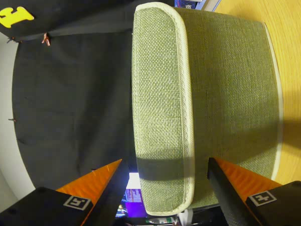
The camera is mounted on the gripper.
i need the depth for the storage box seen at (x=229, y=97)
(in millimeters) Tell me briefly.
156 mm or so.
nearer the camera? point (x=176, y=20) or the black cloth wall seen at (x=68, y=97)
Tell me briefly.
Point (x=176, y=20) is closest.
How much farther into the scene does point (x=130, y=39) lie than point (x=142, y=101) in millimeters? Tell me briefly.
My estimate is 869 mm.
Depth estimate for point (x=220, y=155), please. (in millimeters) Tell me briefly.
About 161 mm from the camera.
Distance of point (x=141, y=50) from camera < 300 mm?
yes
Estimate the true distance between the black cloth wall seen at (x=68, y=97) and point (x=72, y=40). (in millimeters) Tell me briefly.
I'd say 511 mm.
